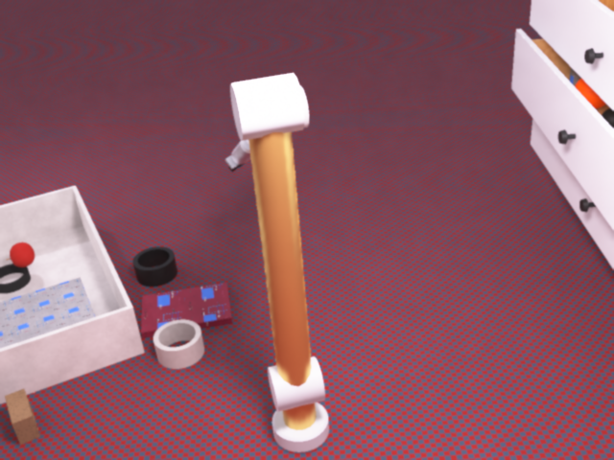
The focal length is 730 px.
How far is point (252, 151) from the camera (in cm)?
98.4
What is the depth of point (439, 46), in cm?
299.7
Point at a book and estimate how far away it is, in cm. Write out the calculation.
Pixel: (186, 307)
Edge pixels: (142, 317), (229, 303)
Apparent size = √((229 - 142)² + (317 - 303)²) = 88 px
Real size ≈ 19.2 cm
Distance = focal length · real size / apparent size = 730 · 19.2 / 88 = 159.3 cm
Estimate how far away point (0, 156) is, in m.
2.41
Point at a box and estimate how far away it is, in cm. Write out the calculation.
Pixel: (22, 416)
Edge pixels: (13, 392), (29, 440)
Apparent size = √((29 - 13)² + (440 - 392)²) = 51 px
Real size ≈ 9.6 cm
Distance = focal length · real size / apparent size = 730 · 9.6 / 51 = 137.4 cm
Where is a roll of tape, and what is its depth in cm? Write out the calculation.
Pixel: (152, 261)
Edge pixels: (136, 271), (175, 261)
Apparent size = √((175 - 136)² + (271 - 261)²) = 40 px
Real size ≈ 9.2 cm
Distance = focal length · real size / apparent size = 730 · 9.2 / 40 = 167.9 cm
